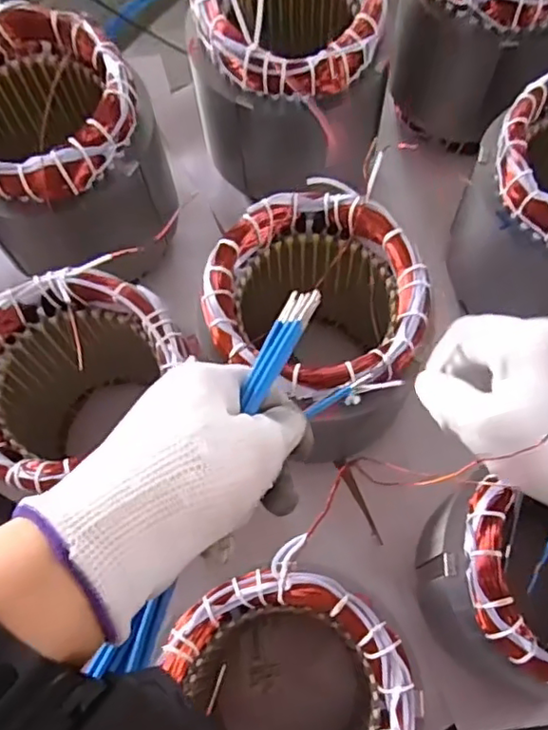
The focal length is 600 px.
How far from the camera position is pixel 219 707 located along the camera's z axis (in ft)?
1.360

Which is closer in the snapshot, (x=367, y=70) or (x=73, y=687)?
(x=73, y=687)

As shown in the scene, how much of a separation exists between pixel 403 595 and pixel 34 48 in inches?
19.77

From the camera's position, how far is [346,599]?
0.999 ft

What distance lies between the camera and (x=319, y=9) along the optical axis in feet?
1.770

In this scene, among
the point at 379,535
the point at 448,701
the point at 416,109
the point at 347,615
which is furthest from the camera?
the point at 416,109

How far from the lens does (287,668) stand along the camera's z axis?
0.441 meters

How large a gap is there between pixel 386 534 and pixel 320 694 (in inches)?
5.32

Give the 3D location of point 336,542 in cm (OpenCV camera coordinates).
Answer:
(5.2, 14.6, 47.2)

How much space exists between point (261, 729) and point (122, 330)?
30.6 centimetres

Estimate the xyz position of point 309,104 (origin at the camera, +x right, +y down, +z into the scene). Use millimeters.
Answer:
(28, -187, 481)

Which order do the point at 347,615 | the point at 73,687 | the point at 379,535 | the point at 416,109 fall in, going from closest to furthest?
the point at 73,687 → the point at 347,615 → the point at 379,535 → the point at 416,109

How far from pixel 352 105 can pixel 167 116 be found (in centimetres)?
21.6

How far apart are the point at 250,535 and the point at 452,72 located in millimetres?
429

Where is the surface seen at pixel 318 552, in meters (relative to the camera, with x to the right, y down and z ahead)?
(0.037, 0.152, 0.467)

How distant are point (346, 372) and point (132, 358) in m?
0.156

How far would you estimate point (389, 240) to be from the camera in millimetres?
396

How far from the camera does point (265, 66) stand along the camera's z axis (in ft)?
1.494

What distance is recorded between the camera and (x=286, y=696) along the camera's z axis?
0.431m

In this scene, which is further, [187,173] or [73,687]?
[187,173]

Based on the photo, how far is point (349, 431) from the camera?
1.504 ft

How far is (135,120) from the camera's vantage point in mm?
464

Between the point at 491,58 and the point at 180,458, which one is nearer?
the point at 180,458
